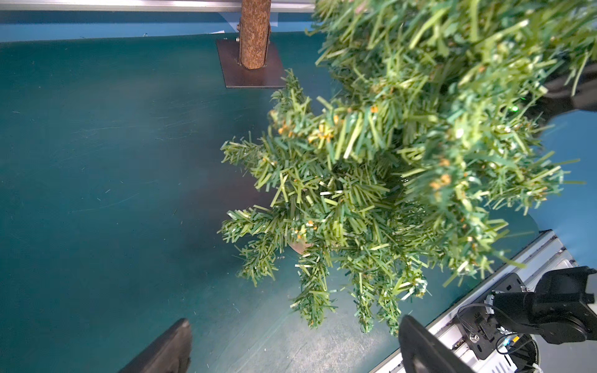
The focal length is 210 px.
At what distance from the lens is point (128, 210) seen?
31.0 cm

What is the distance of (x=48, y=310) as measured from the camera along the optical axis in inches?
9.92

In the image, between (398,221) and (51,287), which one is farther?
(51,287)

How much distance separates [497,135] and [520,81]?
25 mm

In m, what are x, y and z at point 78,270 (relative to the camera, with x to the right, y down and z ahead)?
(-0.283, 0.083, 0.272)

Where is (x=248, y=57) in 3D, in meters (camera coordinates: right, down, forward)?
(-0.098, -0.286, 0.442)

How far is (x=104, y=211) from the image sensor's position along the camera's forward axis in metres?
0.302

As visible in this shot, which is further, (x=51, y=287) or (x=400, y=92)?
(x=51, y=287)

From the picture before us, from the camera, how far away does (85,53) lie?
386 millimetres

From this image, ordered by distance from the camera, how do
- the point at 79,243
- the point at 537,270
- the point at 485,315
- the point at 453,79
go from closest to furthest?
the point at 453,79, the point at 79,243, the point at 485,315, the point at 537,270

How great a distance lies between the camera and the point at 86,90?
0.361 meters

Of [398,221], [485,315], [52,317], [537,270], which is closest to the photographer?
[398,221]

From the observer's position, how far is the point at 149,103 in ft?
1.245

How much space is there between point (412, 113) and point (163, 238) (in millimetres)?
337

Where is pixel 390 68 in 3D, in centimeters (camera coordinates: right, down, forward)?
(4.1, -5.3, 9.0)

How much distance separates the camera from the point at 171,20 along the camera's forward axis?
0.435m

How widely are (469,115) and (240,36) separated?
47.1cm

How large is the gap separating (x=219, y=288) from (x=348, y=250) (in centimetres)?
22.0

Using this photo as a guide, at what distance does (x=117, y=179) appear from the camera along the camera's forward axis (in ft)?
1.055

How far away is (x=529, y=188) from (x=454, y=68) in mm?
94

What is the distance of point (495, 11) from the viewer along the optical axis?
0.079 m

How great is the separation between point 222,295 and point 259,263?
0.441 feet

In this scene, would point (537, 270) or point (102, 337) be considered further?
point (537, 270)
